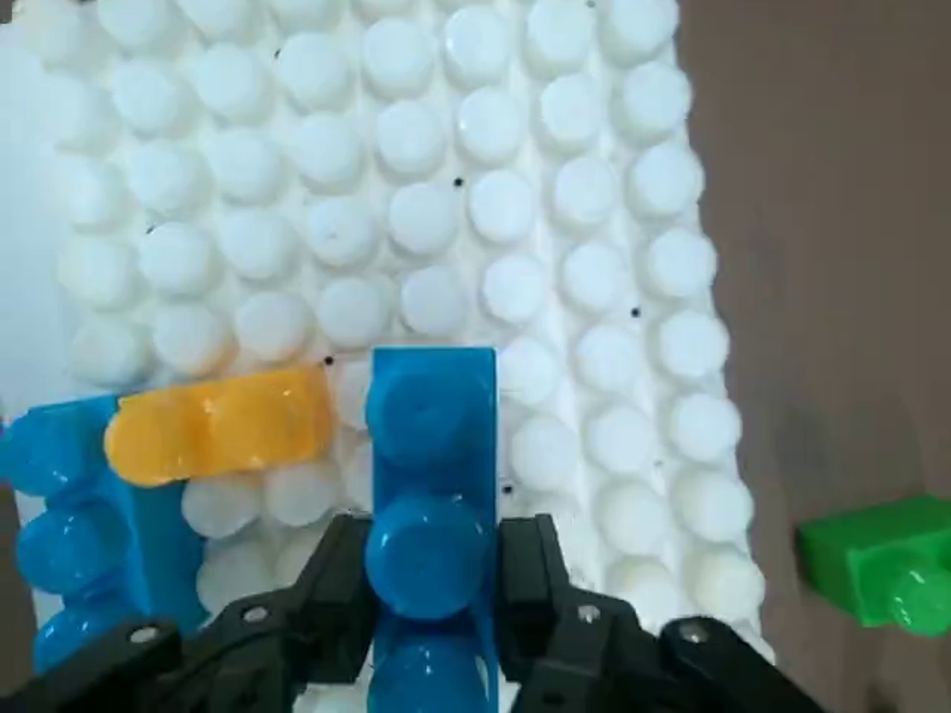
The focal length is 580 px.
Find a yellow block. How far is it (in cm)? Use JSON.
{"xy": [225, 427], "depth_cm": 17.7}
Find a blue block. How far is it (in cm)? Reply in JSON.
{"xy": [433, 477], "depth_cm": 12.7}
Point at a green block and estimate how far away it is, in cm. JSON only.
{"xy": [880, 563], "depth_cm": 21.8}
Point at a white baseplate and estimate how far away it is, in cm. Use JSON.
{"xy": [595, 296], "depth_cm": 21.9}
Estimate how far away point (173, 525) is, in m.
0.21
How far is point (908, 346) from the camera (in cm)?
25.6
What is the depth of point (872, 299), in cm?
25.6
